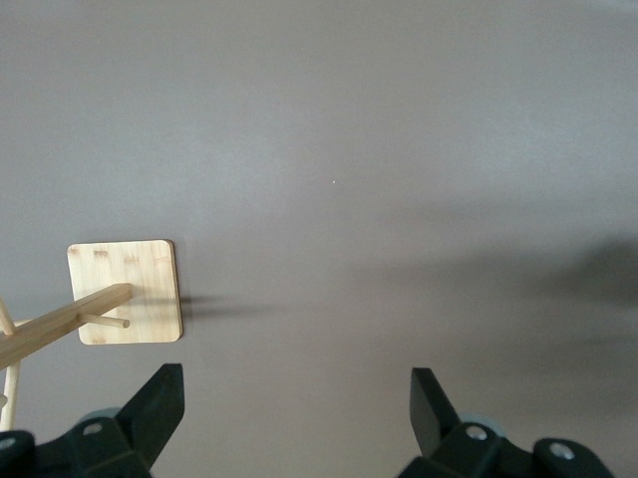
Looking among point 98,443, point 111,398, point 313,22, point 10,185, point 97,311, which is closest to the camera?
point 98,443

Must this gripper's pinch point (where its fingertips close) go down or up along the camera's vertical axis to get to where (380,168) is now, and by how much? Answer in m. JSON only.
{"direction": "up", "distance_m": 0.171}

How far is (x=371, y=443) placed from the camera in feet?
2.05

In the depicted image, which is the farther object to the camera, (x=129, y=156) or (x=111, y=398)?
(x=111, y=398)

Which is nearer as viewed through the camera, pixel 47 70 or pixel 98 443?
pixel 98 443

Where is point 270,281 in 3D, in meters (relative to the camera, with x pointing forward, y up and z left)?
(0.593, -0.058, 0.079)

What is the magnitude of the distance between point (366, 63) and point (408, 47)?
62 millimetres

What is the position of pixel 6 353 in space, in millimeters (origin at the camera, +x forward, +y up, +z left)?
(358, -103, 295)

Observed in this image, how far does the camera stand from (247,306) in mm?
600

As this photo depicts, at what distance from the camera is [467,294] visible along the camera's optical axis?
588 mm

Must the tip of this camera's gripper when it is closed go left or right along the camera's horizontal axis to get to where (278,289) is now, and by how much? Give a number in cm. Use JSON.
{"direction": "left", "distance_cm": 5.6}

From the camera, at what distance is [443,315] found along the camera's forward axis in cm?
59.3

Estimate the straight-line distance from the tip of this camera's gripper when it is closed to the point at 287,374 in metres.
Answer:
0.47

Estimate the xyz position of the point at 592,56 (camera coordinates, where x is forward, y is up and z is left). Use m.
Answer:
(0.537, 0.262, -0.379)

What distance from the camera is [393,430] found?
0.62m

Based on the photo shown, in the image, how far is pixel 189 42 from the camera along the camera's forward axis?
54.7cm

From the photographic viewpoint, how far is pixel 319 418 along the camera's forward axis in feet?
2.04

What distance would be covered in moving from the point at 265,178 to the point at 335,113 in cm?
13.9

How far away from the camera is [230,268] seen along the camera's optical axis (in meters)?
0.59

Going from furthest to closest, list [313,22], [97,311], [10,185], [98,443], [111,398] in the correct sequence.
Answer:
1. [111,398]
2. [10,185]
3. [313,22]
4. [97,311]
5. [98,443]

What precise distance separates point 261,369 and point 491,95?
538 millimetres

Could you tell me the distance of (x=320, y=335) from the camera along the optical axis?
1.977 feet

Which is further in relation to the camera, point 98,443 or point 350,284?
point 350,284

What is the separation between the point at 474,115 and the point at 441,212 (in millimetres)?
146

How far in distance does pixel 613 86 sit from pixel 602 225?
0.649 feet

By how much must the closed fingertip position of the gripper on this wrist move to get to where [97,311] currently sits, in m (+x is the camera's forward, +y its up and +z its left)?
(0.326, -0.025, 0.277)

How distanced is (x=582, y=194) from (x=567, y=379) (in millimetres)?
290
